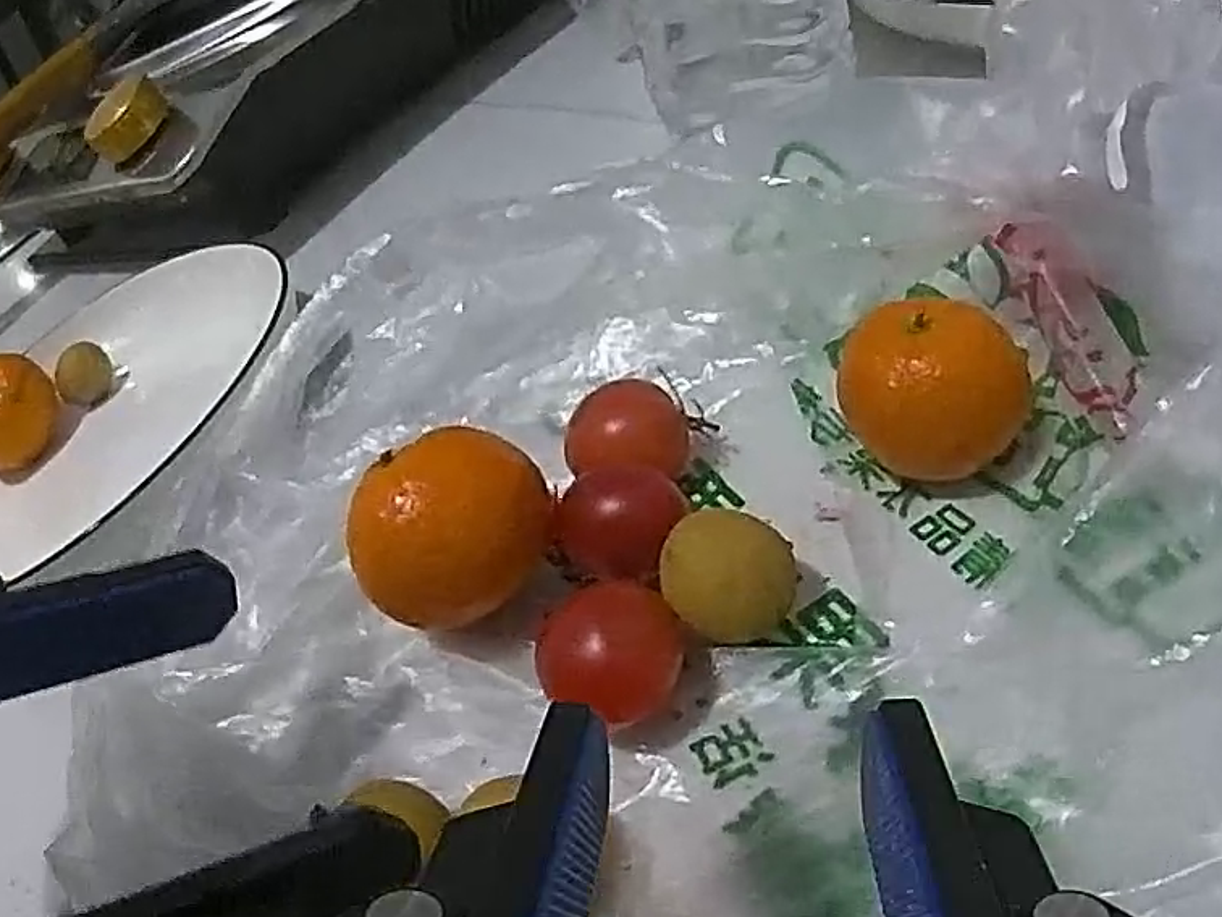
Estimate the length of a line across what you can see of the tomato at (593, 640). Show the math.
Real size: about 2.8 cm
Edge pixels: (545, 616), (680, 684)
Apparent size = sqrt((680 - 545)^2 + (684 - 616)^2) = 151 px
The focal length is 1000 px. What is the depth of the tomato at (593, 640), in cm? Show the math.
Depth = focal length * real size / apparent size = 1000 * 2.8 / 151 = 18.5 cm
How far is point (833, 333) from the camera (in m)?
0.244
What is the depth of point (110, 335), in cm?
34.8
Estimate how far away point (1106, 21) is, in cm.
19.1
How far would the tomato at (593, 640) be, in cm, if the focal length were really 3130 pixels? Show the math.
Depth = focal length * real size / apparent size = 3130 * 2.8 / 151 = 58.0 cm
